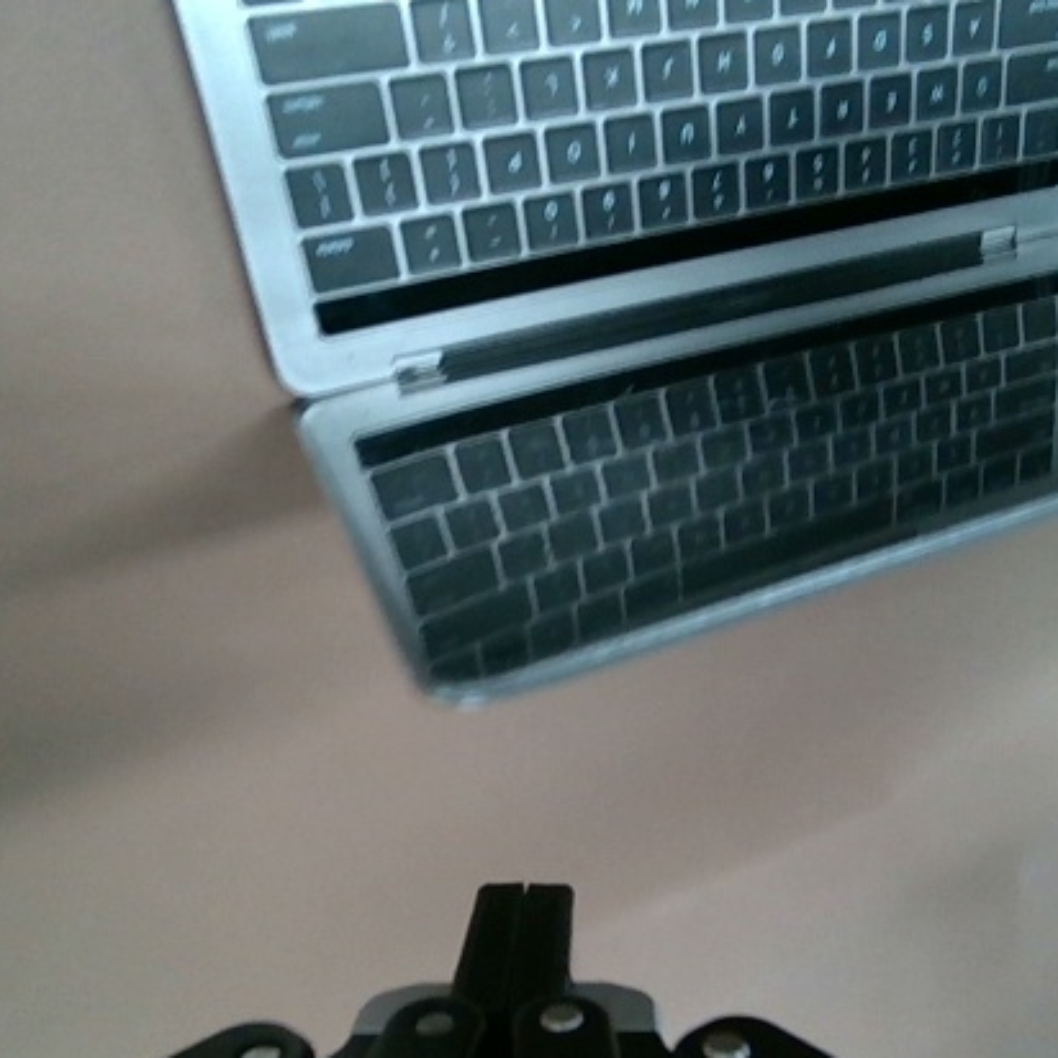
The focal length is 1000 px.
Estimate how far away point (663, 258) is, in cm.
32.2
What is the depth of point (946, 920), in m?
0.547
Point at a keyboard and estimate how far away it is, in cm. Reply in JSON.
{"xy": [566, 517], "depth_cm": 25.3}
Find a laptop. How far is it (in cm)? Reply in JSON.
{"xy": [668, 278], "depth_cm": 32.6}
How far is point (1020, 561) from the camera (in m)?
0.452
